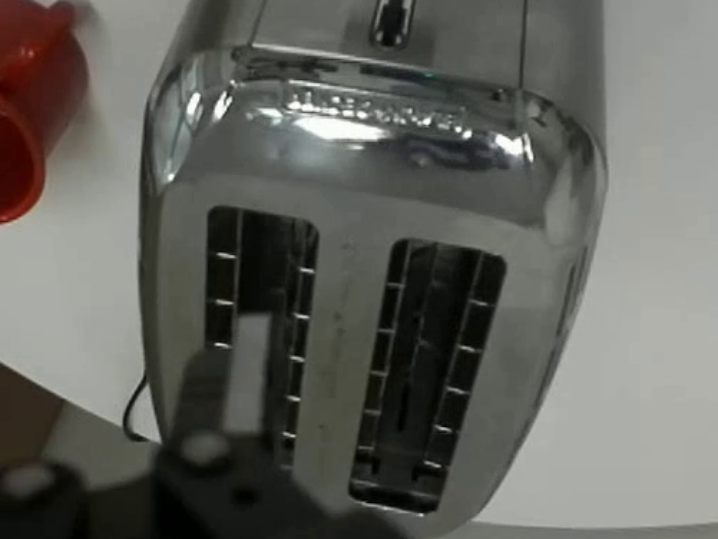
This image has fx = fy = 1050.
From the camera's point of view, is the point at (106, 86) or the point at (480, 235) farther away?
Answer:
point at (106, 86)
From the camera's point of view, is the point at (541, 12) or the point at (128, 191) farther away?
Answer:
point at (128, 191)
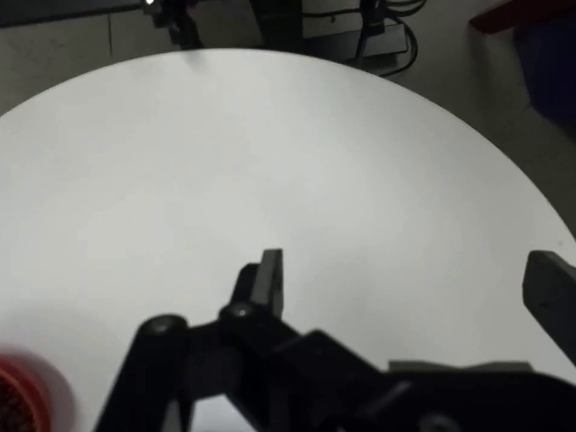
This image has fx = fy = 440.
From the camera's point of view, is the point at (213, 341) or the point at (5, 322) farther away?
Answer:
point at (5, 322)
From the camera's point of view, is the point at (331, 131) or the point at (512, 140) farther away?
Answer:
point at (512, 140)
